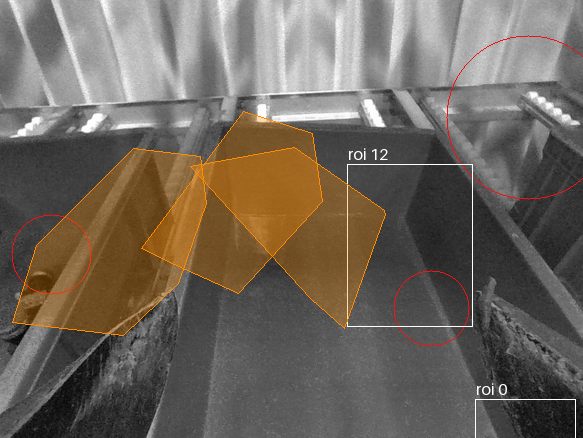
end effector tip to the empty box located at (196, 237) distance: 30.1 centimetres
